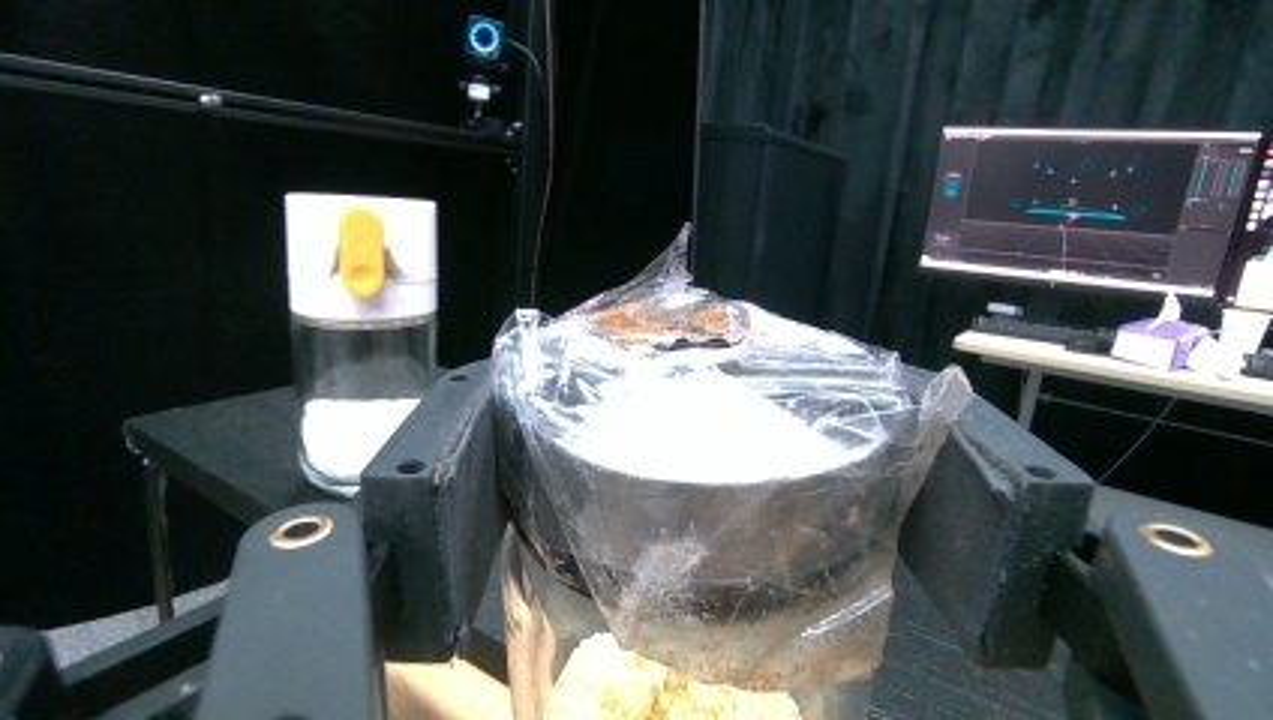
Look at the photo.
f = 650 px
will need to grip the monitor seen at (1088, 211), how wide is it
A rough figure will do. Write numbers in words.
Thirty-five centimetres.
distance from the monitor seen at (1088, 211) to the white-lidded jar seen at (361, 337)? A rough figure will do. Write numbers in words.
One hundred seventy-one centimetres.
